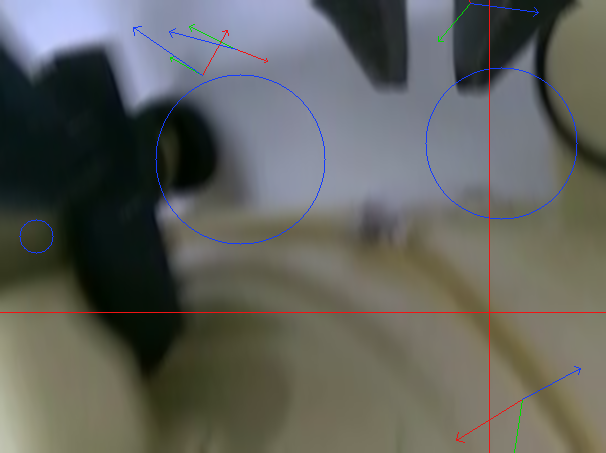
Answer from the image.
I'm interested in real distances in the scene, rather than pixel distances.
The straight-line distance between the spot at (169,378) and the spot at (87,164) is 4.8 cm.
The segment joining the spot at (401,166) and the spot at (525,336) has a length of 17.0 cm.
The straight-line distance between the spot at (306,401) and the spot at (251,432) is 1.2 cm.
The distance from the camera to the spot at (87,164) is 13.3 cm.
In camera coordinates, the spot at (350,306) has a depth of 17.9 cm.
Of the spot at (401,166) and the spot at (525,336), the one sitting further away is the spot at (401,166).
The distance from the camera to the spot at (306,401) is 15.8 cm.
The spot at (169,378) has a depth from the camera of 16.2 cm.
